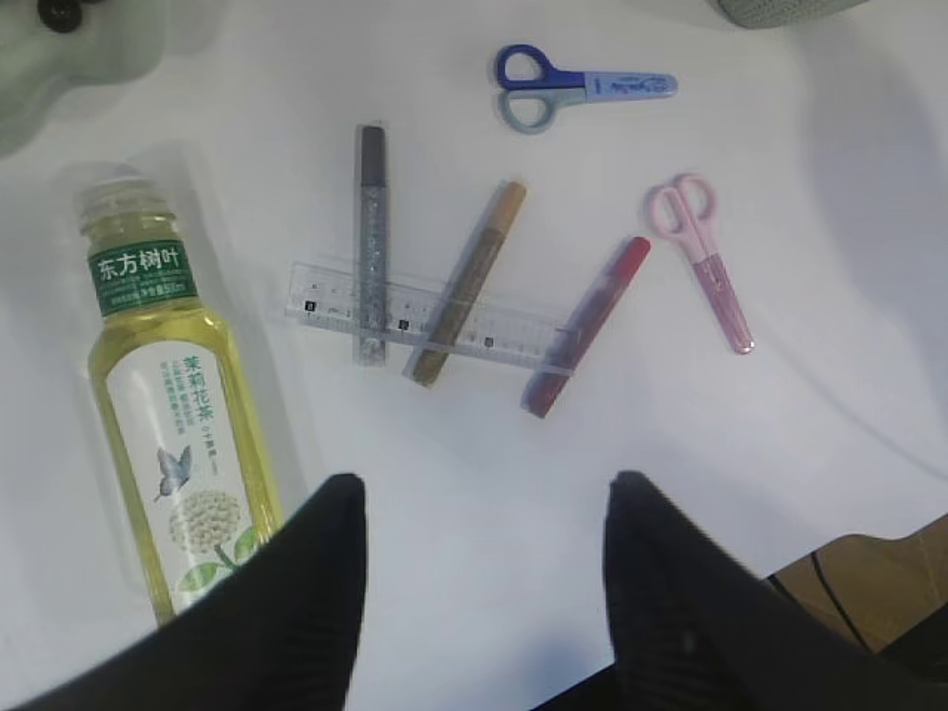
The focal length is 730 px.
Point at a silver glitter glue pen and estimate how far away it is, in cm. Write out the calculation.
Pixel: (374, 230)
Edge pixels: (370, 365), (377, 128)
Span in the image = sqrt((377 - 370)^2 + (365 - 128)^2) = 237 px
Physical span ≈ 13.0 cm
Distance from the camera = focal length * physical span / span in the image = 730 * 13.0 / 237 = 40.0 cm
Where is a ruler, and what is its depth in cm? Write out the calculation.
Pixel: (498, 334)
Edge pixels: (426, 348), (438, 293)
Span in the image = sqrt((438 - 426)^2 + (348 - 293)^2) = 56 px
Physical span ≈ 3.2 cm
Distance from the camera = focal length * physical span / span in the image = 730 * 3.2 / 56 = 41.7 cm
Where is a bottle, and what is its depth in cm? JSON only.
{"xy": [185, 440], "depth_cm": 31.2}
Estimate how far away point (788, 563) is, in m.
0.488
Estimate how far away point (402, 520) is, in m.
0.403
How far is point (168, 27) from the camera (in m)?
0.376
